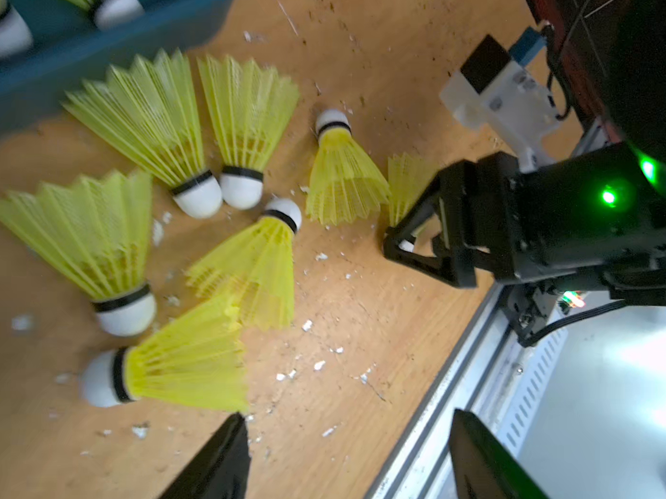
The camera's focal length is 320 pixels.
- How far is the surface at (557, 294) from me, looking through this camera?
- 14.9 inches
- What's the distance from my viewpoint to the surface at (63, 168)?
- 7.0 inches
- what depth is the surface at (115, 111) at
- 6.4 inches
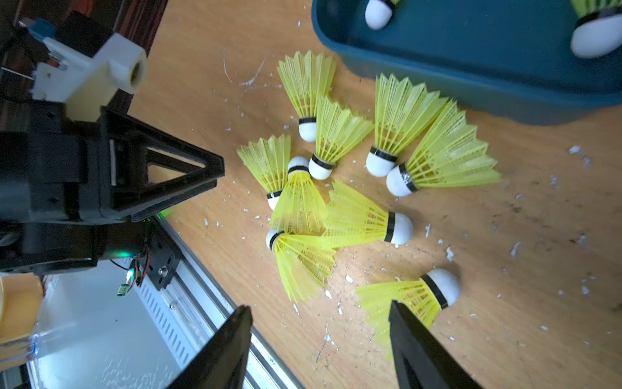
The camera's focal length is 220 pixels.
- How far is the surface at (103, 149) from me, looking through this camera?
- 4.9 inches
- What's the distance from my viewpoint to the surface at (302, 282)?
- 9.1 inches
- what depth is the surface at (378, 344) at
- 8.0 inches
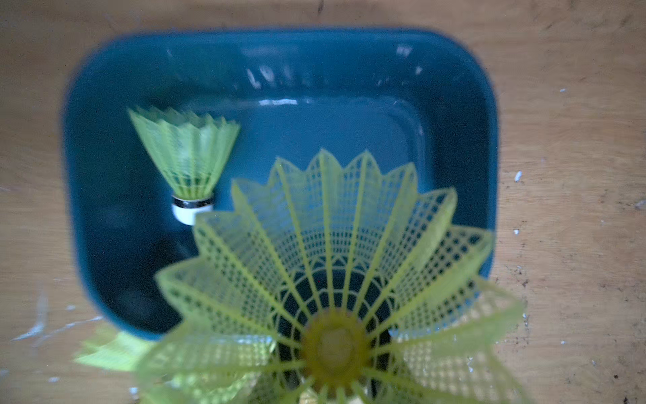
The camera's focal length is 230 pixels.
- How far is the surface at (182, 196) from me, looking through this camera?
- 6.4 inches
- What's the distance from my viewpoint to the surface at (533, 358)?
- 8.0 inches
- what depth is the surface at (308, 69) at
- 5.9 inches
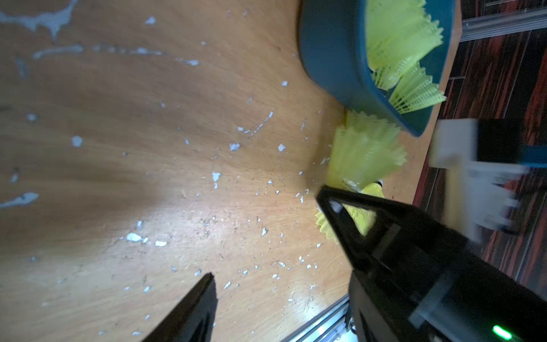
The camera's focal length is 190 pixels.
- How far is the surface at (336, 200) from me, looking through this camera?
- 6.9 inches
- What's the distance from my viewpoint to the surface at (198, 165)?
- 5.3 inches
- what depth is the surface at (94, 178) at
- 3.9 inches
